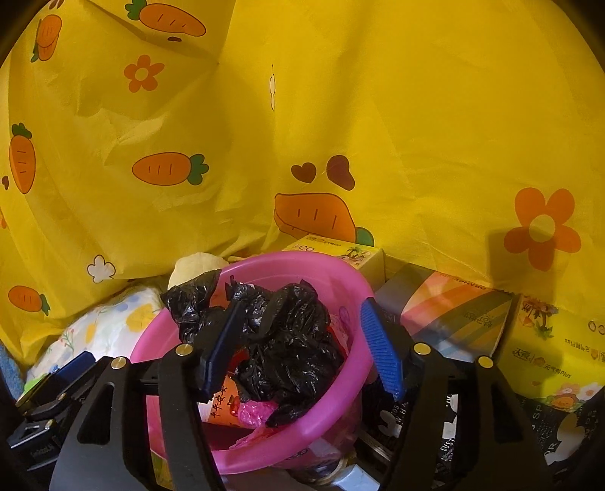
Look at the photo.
Q: Which is further into the scene, the surface at [475, 257] or the surface at [220, 214]?
A: the surface at [220, 214]
Q: Which is further into the scene, the surface at [134, 296] or the surface at [346, 281]?
A: the surface at [134, 296]
Q: Which is further into the scene, the surface at [329, 128] or the pink bag at [253, 410]?
A: the surface at [329, 128]
Q: Which is further into the scene, the pink basin at [356, 298] or the surface at [402, 206]?
A: the surface at [402, 206]
Q: If I'm looking through this camera, how far away is the surface at [393, 200]?
A: 10.1 in
Q: Distance from the pink bag at [253, 410] to the pink basin at [356, 298]?
A: 4.8 in
